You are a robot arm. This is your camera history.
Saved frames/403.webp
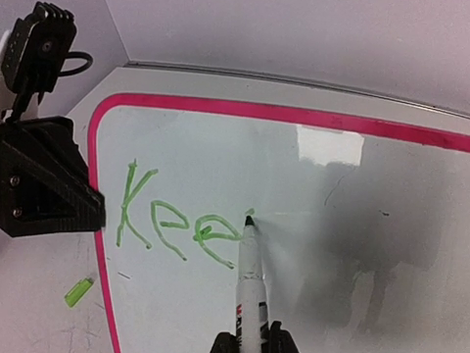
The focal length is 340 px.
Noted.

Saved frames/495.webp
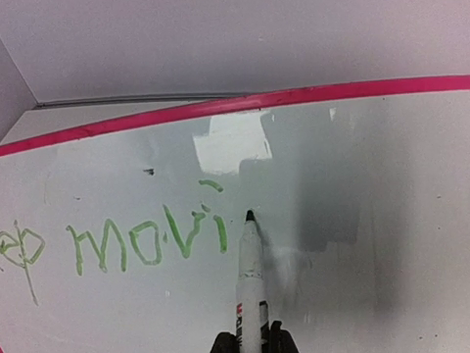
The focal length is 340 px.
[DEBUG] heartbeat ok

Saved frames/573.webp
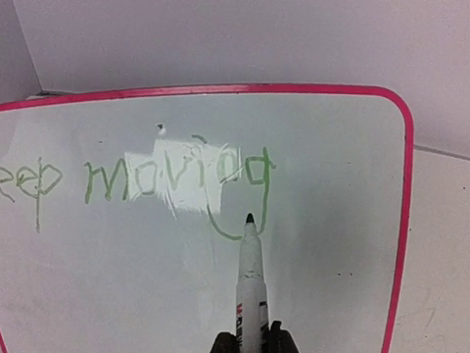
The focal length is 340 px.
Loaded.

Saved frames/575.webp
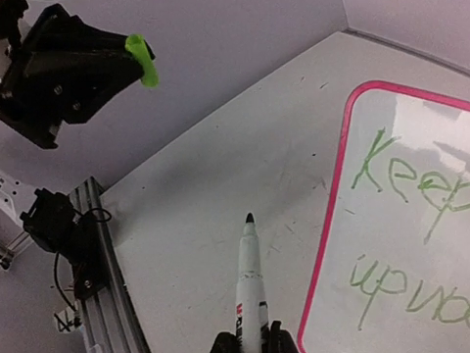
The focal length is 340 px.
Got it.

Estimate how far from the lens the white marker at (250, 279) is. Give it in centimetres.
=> 10.6
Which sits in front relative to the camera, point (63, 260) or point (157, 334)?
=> point (157, 334)
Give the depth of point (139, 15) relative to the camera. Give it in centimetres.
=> 59.3
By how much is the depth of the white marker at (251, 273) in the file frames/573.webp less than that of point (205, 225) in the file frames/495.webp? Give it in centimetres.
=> 3.6
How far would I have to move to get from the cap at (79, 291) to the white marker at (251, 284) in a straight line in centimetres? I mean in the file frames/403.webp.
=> 34.4
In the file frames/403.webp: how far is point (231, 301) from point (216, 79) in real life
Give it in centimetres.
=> 53.3
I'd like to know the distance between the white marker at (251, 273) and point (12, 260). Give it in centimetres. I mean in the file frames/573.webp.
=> 22.8
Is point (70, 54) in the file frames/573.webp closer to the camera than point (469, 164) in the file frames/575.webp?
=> Nope
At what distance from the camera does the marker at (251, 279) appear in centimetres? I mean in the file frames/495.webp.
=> 11.3
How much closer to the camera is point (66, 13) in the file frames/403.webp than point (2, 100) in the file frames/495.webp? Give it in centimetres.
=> 52.7
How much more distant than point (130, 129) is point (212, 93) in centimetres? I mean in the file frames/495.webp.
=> 49.6
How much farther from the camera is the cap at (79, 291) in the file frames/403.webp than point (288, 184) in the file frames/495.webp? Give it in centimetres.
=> 23.3
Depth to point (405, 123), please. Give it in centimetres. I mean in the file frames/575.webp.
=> 19.8
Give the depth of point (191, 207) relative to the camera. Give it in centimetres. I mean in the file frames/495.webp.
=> 14.5
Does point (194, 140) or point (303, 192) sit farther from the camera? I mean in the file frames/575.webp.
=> point (194, 140)
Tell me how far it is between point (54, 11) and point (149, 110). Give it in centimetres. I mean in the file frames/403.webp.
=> 9.5
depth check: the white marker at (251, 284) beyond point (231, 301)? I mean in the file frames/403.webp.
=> Nope
